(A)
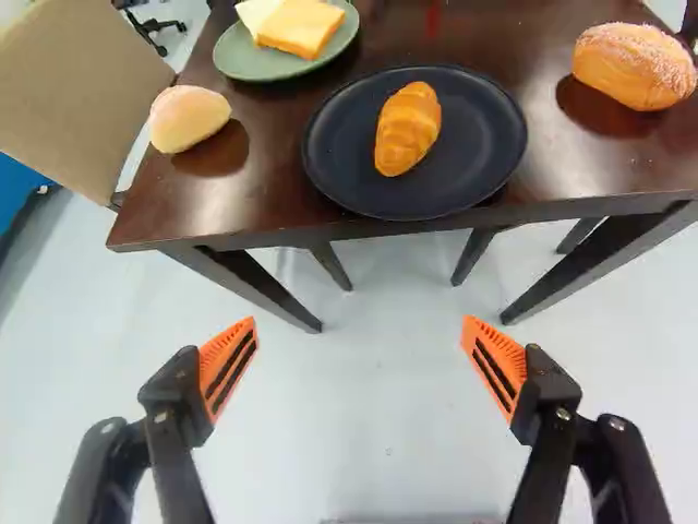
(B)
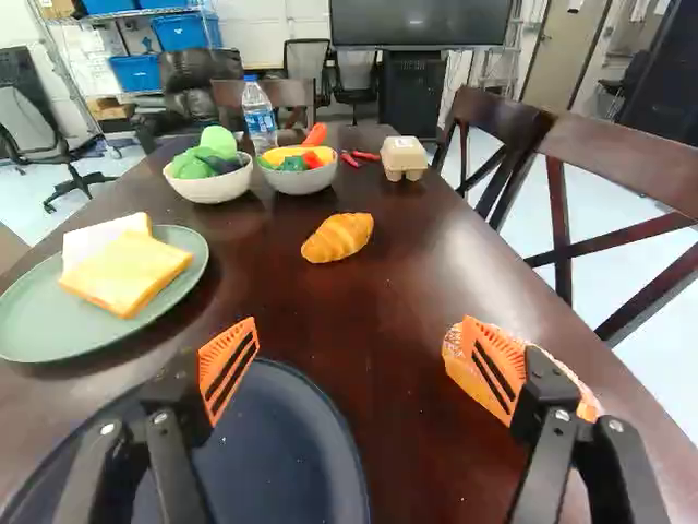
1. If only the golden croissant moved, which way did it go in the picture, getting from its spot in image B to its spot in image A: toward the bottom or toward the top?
Toward the top
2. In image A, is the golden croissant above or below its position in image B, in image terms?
Above
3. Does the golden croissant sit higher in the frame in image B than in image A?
No
